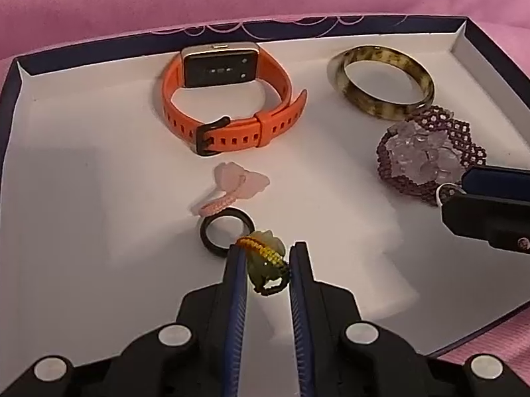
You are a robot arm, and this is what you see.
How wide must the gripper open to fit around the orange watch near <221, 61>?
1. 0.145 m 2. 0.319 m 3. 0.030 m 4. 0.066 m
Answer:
4
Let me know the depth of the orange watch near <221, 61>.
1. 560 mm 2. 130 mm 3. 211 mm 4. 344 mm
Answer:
3
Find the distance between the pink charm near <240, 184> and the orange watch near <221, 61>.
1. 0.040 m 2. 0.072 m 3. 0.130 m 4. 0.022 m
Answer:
2
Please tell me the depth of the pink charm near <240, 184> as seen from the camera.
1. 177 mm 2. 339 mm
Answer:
1
